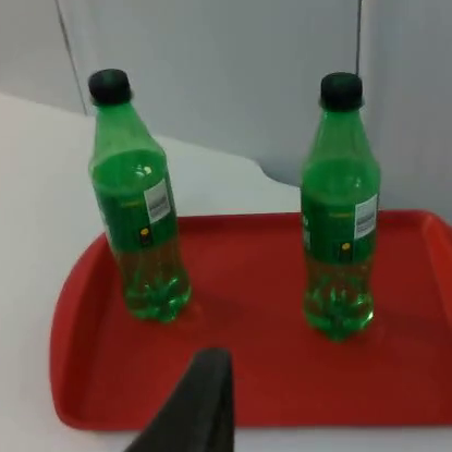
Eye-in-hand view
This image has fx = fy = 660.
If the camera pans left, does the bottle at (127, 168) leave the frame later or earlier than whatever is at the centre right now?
later
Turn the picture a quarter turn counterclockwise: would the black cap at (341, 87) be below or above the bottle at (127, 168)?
above
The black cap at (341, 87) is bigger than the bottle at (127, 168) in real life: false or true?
false
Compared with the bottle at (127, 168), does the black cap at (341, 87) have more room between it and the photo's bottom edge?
yes
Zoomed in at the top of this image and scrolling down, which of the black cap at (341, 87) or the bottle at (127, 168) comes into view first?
the black cap
